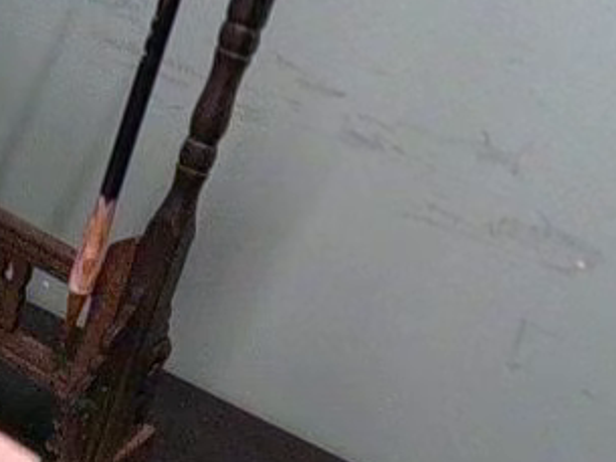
pixel <406, 188> compared to pixel <200, 158>, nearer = pixel <200, 158>
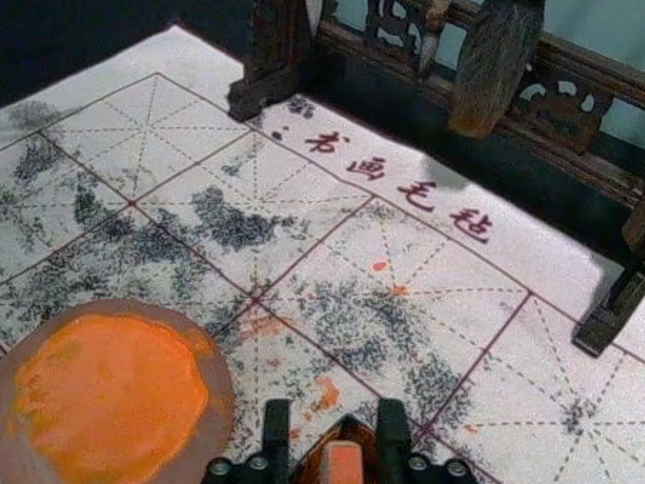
pixel <4, 407> compared to pixel <201, 279>, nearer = pixel <4, 407>
